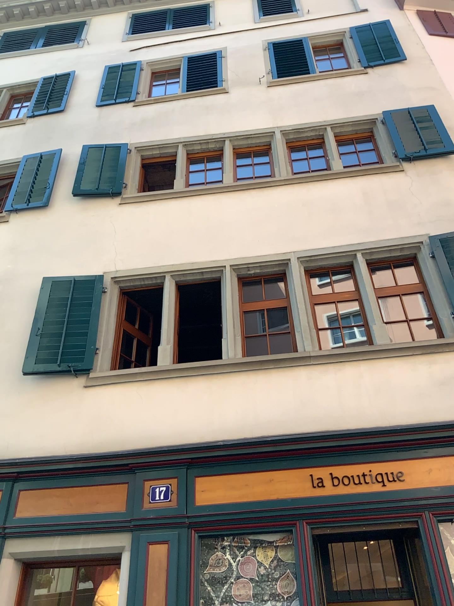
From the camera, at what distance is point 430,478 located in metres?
4.35

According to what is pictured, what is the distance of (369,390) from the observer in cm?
492

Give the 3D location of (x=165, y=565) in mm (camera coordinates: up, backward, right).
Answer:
(-2235, -4285, -528)

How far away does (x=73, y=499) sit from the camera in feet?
15.6

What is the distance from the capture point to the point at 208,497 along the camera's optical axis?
454cm

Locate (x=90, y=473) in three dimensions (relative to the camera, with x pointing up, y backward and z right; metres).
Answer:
(-1.63, -4.79, -1.31)

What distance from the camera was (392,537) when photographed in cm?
420

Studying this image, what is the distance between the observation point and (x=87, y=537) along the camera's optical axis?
4.52 m

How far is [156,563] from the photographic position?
429 centimetres

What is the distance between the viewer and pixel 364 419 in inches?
186

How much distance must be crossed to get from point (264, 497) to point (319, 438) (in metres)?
0.72

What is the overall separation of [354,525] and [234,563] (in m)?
1.09

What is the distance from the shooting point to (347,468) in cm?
449

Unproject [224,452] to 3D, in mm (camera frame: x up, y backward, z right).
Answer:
(-1401, -4711, -31)
